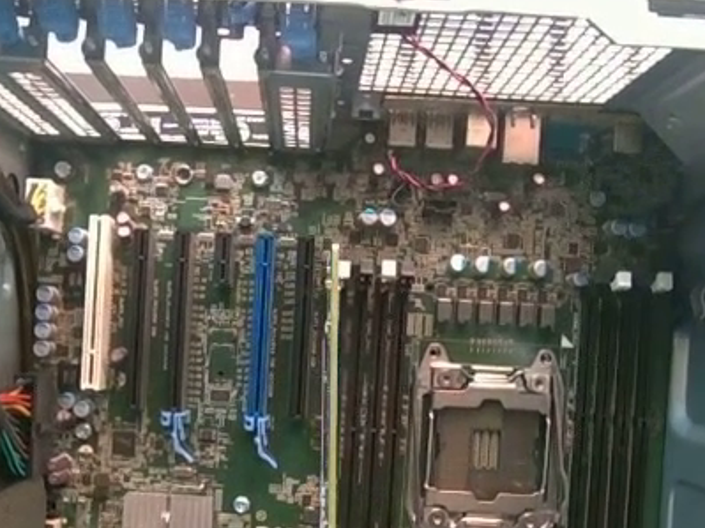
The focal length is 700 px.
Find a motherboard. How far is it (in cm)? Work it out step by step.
Position in the image: (352, 380)
Edges: (61, 400), (663, 419)
Span in pixels = sqrt((663 - 61)^2 + (419 - 400)^2) = 602 px
True span: about 30.4 cm
Depth = focal length * true span / span in pixels = 700 * 30.4 / 602 = 35.3 cm
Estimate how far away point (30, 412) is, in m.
0.331
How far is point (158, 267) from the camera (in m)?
0.353
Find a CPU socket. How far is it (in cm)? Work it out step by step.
Position in the image: (481, 445)
Edges: (410, 443), (551, 450)
Span in pixels = sqrt((551 - 410)^2 + (450 - 443)^2) = 141 px
True span: about 7.1 cm
Depth = focal length * true span / span in pixels = 700 * 7.1 / 141 = 35.2 cm
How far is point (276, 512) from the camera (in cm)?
35.4
